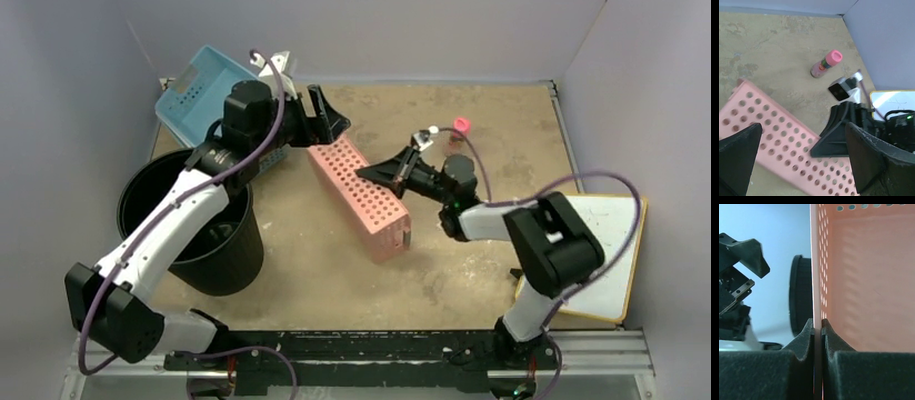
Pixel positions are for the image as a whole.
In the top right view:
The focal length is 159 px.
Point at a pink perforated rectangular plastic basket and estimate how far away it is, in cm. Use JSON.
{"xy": [789, 143], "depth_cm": 23.4}
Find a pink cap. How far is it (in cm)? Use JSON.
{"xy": [834, 57], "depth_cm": 47.0}
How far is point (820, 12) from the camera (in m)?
0.706
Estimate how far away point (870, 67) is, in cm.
78.8
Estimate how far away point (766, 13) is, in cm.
54.5
